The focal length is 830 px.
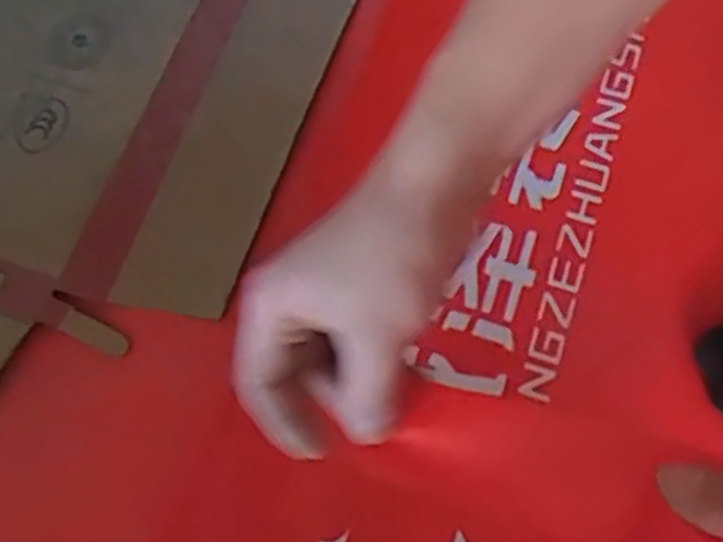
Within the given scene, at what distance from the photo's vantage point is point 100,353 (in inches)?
20.80

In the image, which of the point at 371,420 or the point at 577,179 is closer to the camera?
the point at 371,420

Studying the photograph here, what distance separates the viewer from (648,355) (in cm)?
50.9

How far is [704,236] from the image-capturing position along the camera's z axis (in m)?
0.520

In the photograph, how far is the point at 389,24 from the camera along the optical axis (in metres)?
0.575

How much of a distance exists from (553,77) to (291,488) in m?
0.293

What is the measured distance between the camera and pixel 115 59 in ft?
1.890

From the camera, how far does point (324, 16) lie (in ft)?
1.867

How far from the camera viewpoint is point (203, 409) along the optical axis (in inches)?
20.66

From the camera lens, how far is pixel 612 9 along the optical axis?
1.060 feet

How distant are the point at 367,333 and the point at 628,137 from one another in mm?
282

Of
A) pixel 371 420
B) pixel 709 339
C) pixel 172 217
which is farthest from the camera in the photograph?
pixel 172 217

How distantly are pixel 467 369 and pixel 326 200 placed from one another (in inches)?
5.70

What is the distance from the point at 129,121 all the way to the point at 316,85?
0.132 m

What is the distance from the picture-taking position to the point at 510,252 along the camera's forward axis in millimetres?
522

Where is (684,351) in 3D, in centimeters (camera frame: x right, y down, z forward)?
(19.6, 4.8, 50.9)

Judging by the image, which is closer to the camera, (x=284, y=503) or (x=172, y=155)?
(x=284, y=503)

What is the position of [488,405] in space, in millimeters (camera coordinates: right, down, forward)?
(75, 79, 505)

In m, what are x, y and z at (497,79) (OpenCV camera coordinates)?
(0.055, -0.077, 0.327)

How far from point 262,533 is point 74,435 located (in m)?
0.127

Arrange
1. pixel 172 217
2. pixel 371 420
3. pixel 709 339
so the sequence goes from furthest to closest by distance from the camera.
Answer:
1. pixel 172 217
2. pixel 709 339
3. pixel 371 420

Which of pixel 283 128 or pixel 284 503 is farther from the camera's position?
pixel 283 128

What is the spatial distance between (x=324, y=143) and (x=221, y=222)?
8.6 cm
